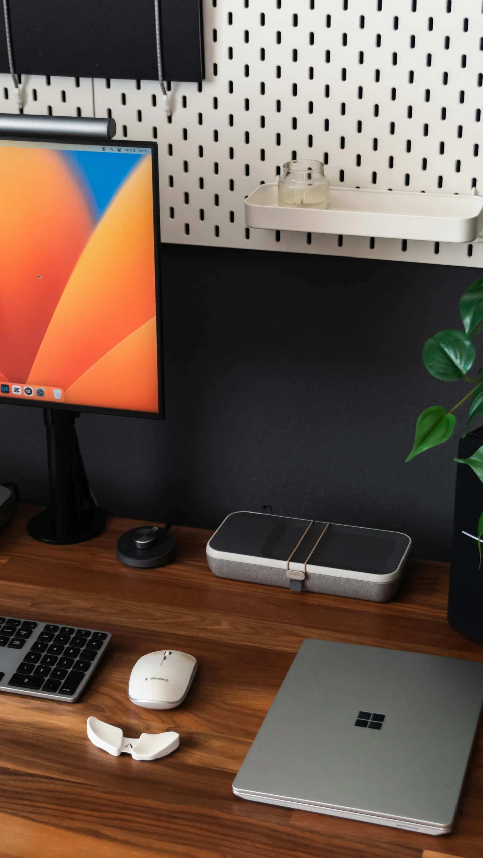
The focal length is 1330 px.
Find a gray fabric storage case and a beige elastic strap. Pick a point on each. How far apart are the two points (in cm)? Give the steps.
Gray fabric storage case: pixel (309, 555), depth: about 183.3 cm
Beige elastic strap: pixel (294, 573), depth: about 181.4 cm
Offset across the image: about 3.1 cm
Depth offset = 183.3 - 181.4 = 1.9 cm
Total distance = sqrt(offset across the image^2 + depth offset^2) = sqrt(3.1^2 + 1.9^2) = 3.6 cm
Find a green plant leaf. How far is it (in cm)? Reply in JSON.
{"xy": [431, 429], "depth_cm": 157.2}
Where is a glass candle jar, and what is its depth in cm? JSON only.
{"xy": [304, 184], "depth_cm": 176.5}
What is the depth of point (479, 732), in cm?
158.7
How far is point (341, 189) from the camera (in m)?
1.822
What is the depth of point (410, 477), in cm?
195.7
